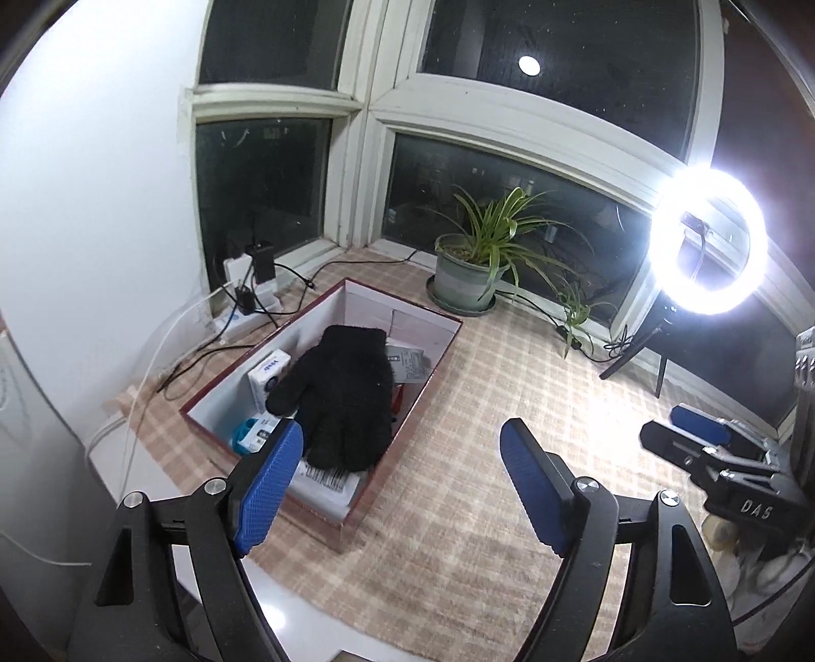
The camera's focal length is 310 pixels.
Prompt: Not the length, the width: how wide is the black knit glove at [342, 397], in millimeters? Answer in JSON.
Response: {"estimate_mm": 126}

